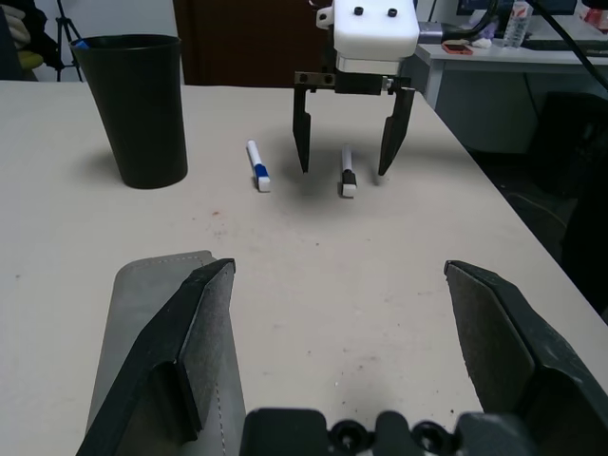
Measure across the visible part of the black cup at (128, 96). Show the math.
True size: about 13.2 cm
Edge pixels: (124, 35), (134, 186)
Size in the image = sqrt((134 - 124)^2 + (186 - 35)^2) = 151 px
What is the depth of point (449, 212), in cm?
30.4
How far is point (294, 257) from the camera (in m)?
0.253
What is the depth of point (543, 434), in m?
0.071
